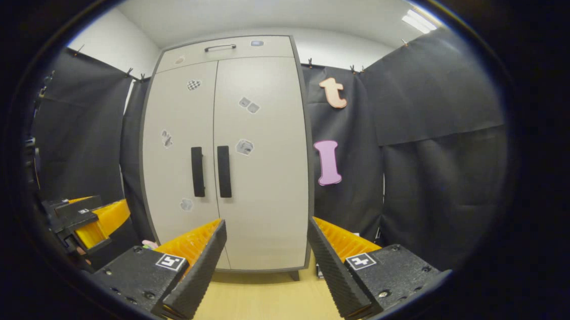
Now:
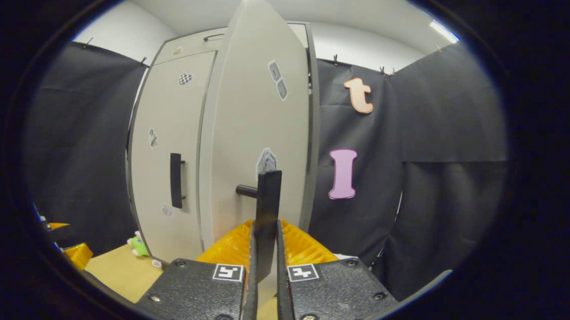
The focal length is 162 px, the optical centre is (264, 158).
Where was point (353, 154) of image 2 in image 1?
[334, 144]
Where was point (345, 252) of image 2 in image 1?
hidden
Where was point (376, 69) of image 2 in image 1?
[346, 68]
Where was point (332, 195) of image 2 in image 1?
[321, 182]
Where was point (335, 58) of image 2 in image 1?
[309, 61]
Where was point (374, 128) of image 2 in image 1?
[350, 120]
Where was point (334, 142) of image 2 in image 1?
[316, 135]
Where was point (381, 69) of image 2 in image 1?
[351, 67]
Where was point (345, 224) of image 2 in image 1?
[338, 208]
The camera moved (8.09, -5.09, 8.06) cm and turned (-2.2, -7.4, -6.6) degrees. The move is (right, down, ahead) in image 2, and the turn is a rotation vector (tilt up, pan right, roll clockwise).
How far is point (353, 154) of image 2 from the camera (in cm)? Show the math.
Match in image 1: (334, 144)
Lens distortion: too large to triangulate
Estimated depth ≈ 80.0 cm
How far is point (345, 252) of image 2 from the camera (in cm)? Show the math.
Match in image 1: hidden, so can't triangulate
Estimated depth ≈ 80.7 cm
